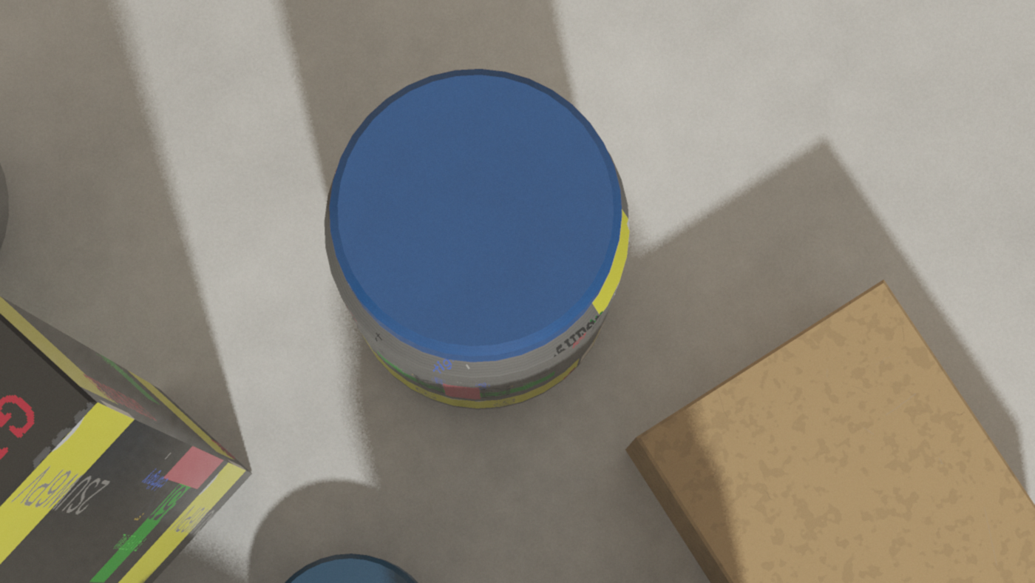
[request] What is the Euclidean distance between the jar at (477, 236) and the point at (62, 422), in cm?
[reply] 12.8 cm.
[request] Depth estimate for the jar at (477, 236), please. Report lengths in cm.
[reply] 42.2 cm.
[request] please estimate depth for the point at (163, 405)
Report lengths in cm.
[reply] 46.4 cm.
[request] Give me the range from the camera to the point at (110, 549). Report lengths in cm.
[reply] 42.5 cm.
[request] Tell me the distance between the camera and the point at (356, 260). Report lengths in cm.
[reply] 42.0 cm.
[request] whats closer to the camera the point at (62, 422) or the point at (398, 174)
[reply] The point at (62, 422).
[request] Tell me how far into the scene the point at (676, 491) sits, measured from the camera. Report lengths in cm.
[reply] 47.2 cm.
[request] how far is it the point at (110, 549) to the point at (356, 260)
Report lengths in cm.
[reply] 8.5 cm.
